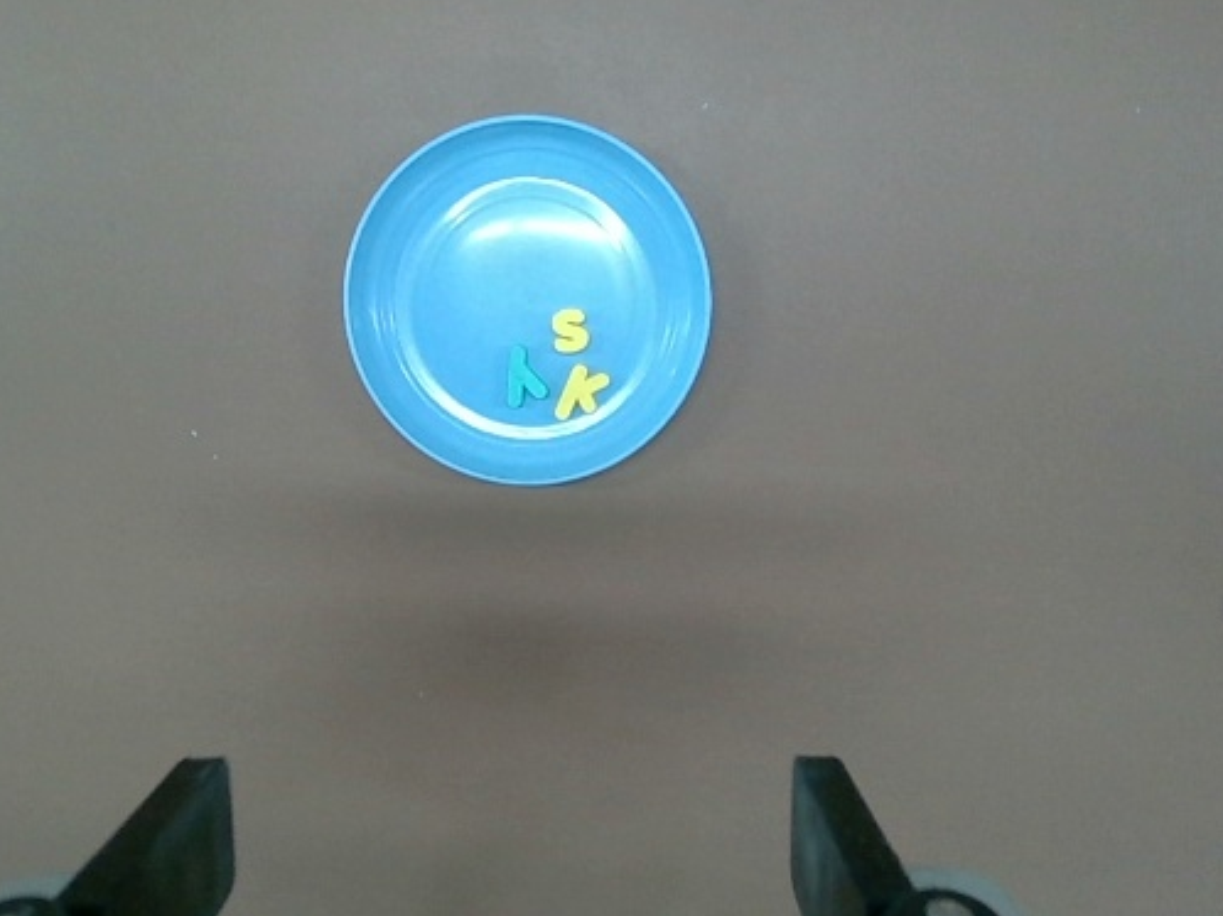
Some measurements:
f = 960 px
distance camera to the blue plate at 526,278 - 0.53m
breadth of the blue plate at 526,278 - 0.20m
